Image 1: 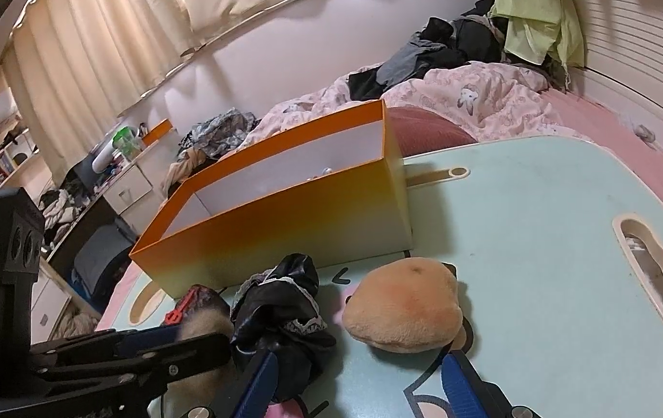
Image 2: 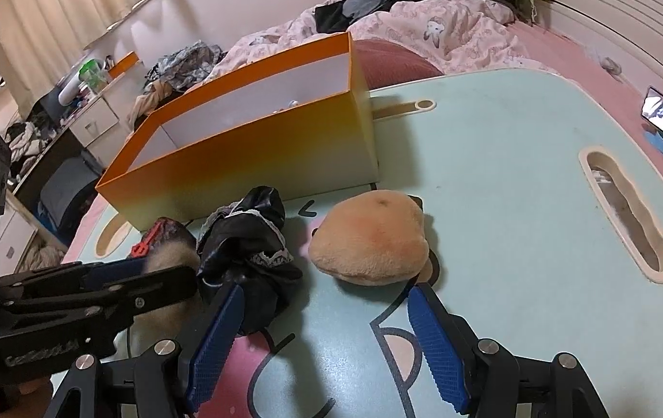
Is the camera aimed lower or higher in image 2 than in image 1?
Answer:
lower
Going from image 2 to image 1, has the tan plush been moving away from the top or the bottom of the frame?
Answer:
the top
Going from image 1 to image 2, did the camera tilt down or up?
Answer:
down
